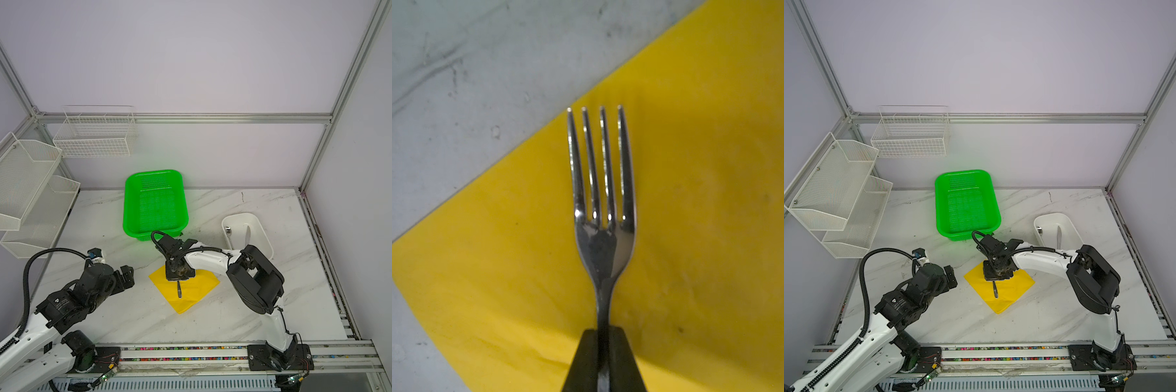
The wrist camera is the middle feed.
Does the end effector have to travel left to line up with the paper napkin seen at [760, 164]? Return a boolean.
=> false
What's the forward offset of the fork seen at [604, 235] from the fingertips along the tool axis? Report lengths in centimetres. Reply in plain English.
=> Counting only the direction the gripper points, the fork seen at [604, 235] is ahead of the jaw tips by 0.9 cm.
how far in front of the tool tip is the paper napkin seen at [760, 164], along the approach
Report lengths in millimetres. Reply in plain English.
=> The along-axis distance from the fingertips to the paper napkin seen at [760, 164] works out to 9 mm.
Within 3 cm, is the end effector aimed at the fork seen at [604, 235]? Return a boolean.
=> false
